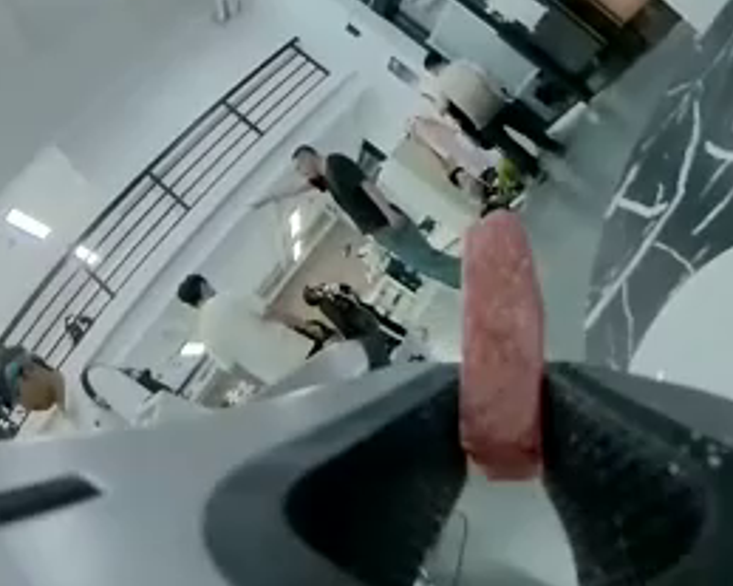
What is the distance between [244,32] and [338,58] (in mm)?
1421

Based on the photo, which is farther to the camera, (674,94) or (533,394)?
(674,94)

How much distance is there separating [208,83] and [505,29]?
149.51 inches

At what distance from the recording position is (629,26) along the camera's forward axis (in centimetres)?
267.2

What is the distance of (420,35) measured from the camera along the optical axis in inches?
169.70

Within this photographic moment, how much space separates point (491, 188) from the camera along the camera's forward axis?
4512 millimetres

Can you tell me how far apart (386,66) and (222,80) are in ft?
7.13

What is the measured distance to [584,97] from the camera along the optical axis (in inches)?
141.46

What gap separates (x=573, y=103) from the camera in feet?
12.34

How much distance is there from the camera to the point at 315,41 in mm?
5022

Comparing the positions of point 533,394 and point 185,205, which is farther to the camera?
point 185,205

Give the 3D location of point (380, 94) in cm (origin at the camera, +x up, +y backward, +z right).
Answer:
(247.9, -511.6, 9.0)

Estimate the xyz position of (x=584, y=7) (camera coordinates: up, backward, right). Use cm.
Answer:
(242.9, -278.7, 180.6)

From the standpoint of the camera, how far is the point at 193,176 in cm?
506.0

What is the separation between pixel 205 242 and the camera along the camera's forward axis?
4995 mm

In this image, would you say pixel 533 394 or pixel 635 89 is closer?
pixel 533 394

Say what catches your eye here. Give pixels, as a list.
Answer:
- meat [499,321]

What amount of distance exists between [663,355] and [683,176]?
7.25 inches
